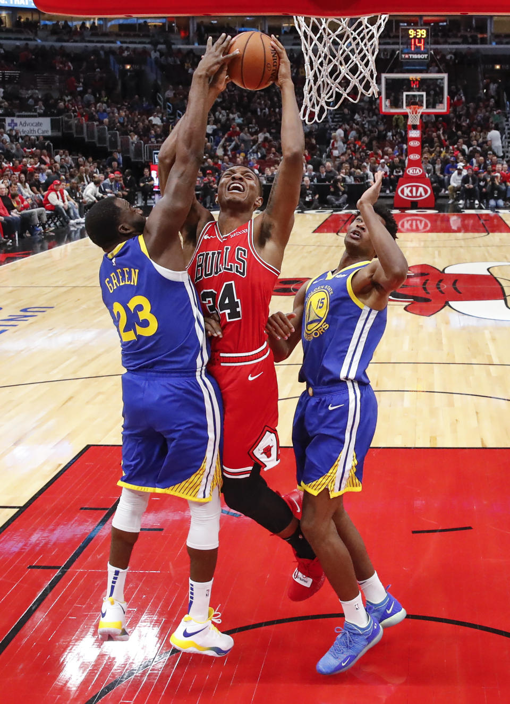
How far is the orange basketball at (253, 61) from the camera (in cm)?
341.6
